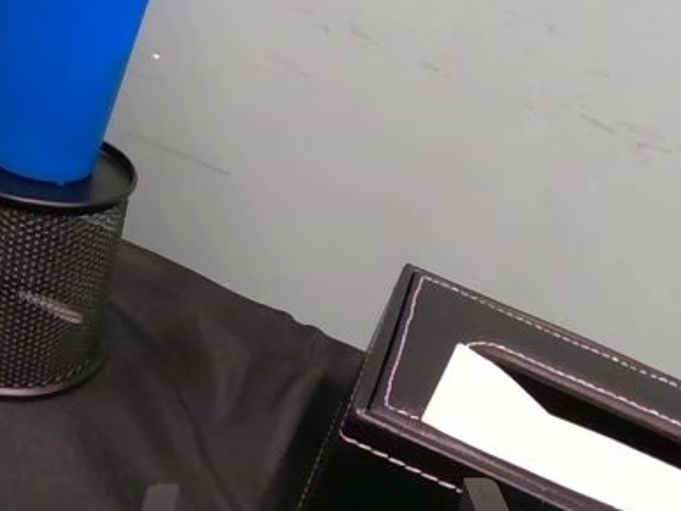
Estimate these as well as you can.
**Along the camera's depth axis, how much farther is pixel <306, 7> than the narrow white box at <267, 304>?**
I'd need a view that shows the narrow white box, and this one doesn't.

**Could you estimate how far pixel <615, 136> is from the camera?**
Looks like 63.8 cm.

**Compute the depth of pixel <548, 185> in camera coordinates.**
That's 66.6 cm.

**Point to a black tissue box, then give the depth in cm.**
<553, 489>, 21.2 cm

**What's the 3D distance pixel <246, 341> to the blue cup at <58, 55>?**
Looks like 19.4 cm.

